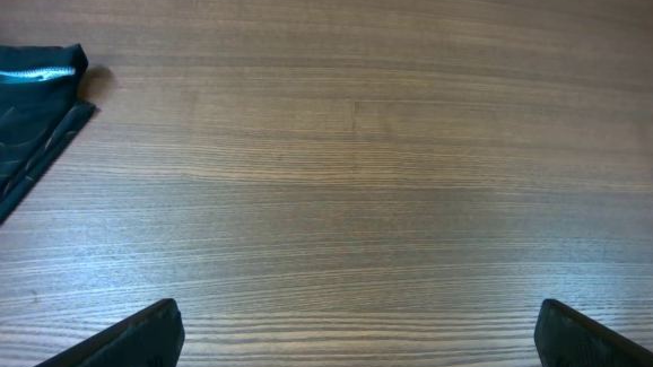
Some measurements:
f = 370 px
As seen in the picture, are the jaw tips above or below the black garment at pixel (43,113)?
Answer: Below
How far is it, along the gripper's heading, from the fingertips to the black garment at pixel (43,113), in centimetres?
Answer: About 24.0 cm
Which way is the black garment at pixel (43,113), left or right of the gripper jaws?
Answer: Left
